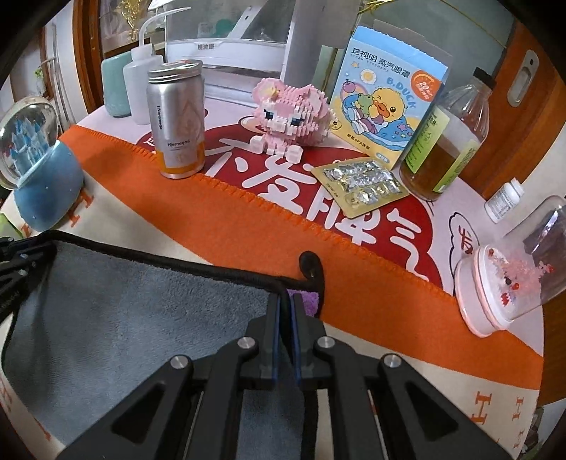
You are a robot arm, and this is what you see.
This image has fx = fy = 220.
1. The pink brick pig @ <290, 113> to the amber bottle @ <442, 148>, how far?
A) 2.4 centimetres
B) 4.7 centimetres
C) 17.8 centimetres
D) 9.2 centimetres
C) 17.8 centimetres
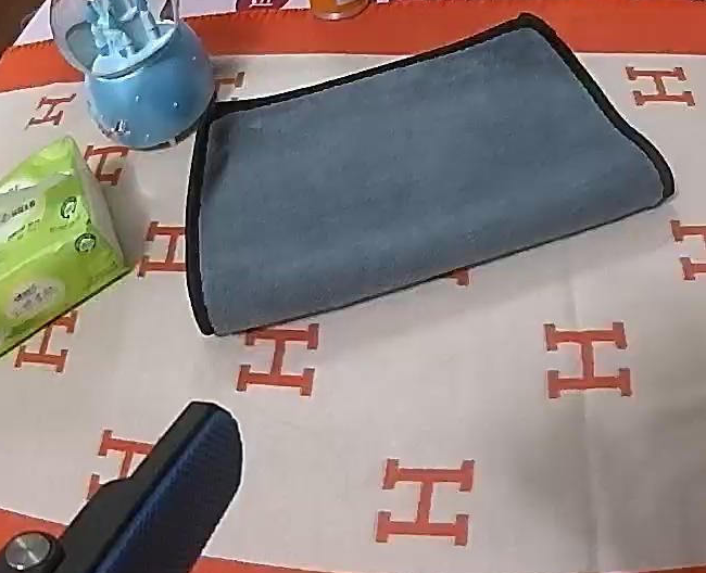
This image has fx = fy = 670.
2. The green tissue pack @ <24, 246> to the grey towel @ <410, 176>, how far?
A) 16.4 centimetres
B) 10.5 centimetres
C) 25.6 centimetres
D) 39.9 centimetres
C) 25.6 centimetres
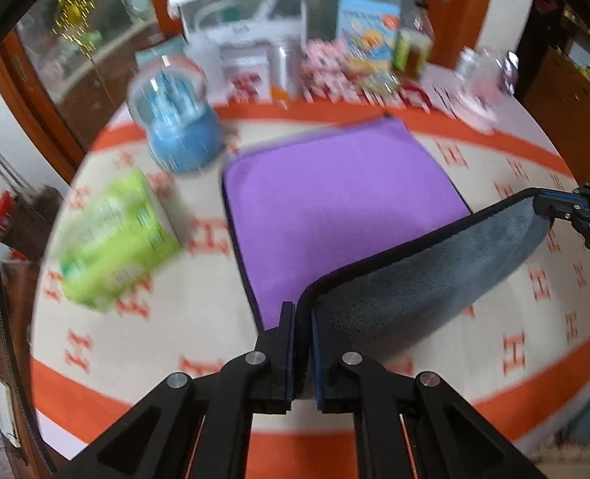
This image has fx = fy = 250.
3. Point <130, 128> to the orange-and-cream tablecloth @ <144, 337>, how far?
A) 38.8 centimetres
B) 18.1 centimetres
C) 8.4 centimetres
A) 38.8 centimetres
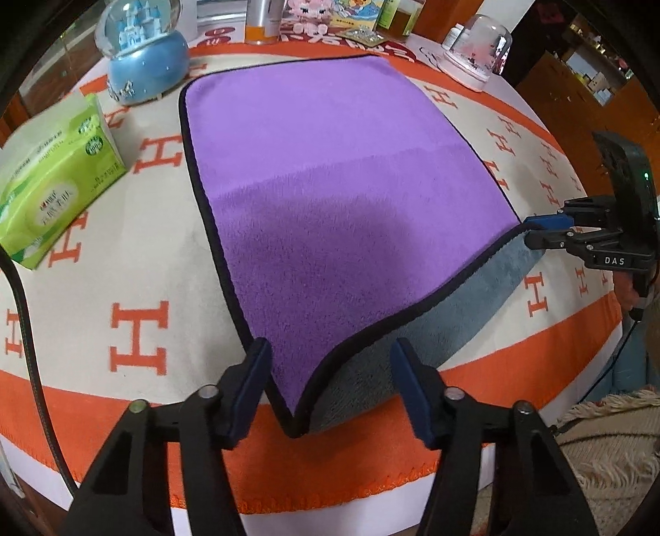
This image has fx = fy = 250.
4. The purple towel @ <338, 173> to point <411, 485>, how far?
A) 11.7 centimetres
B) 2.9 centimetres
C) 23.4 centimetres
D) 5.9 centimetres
C) 23.4 centimetres
